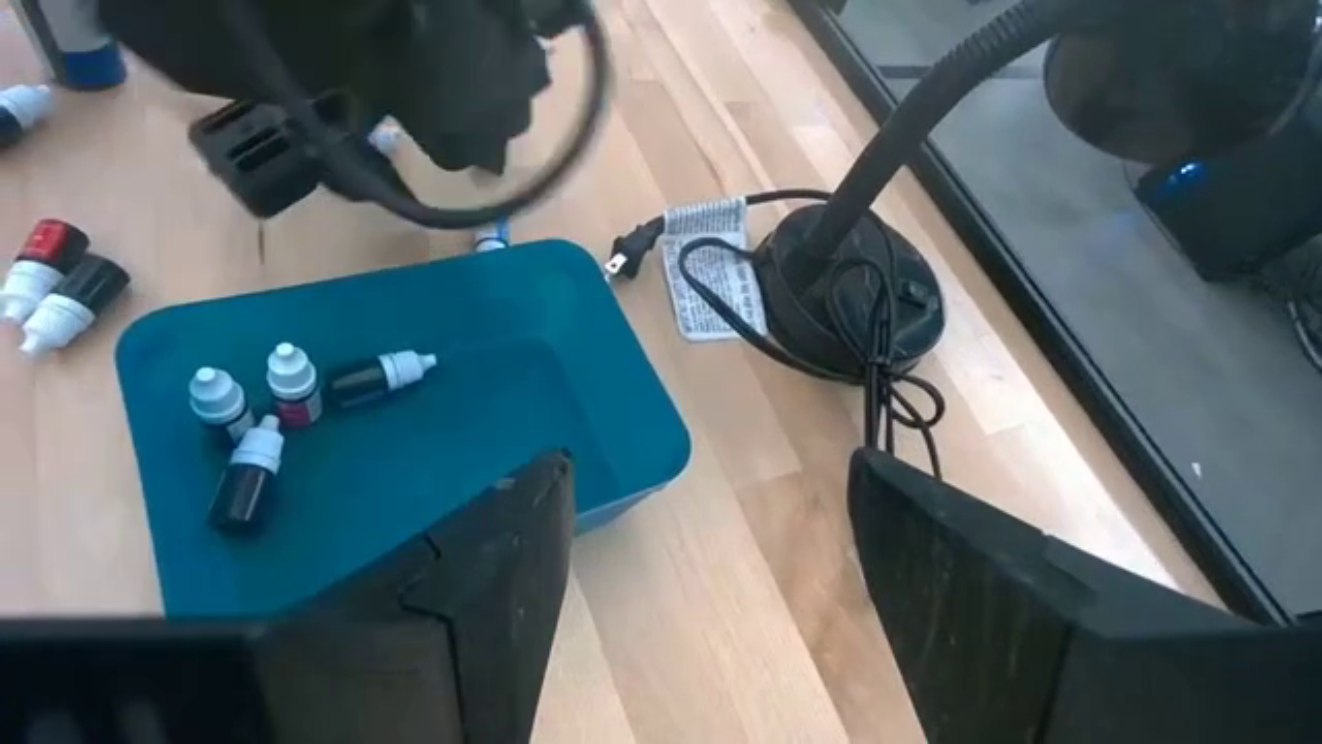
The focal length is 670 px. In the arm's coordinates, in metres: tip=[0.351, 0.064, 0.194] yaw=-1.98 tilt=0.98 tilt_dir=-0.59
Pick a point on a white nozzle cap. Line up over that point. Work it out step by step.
White nozzle cap: at (63, 319)
Going straight down, the gripper lands at: (555, 688)
Offset right in the picture ≈ -0.221 m
Offset up in the picture ≈ 0.125 m
Picture right, in the arm's axes = (cos(yaw), sin(yaw)) = (cos(-1.98), sin(-1.98)) = (-0.398, -0.917)
Picture up, in the arm's axes = (-sin(yaw), cos(yaw)) = (0.917, -0.398)
Move = offset right × picture right + offset up × picture up = -0.221 × (-0.398, -0.917) + 0.125 × (0.917, -0.398) = (0.203, 0.153) m
New position = tip + move = (0.351, 0.064) + (0.203, 0.153) = (0.554, 0.217) m
Distance to move = √(0.203² + 0.153²) = 0.254 m
Already lined up (within 0.02 m)? 0.254 ≥ 0.02, so no
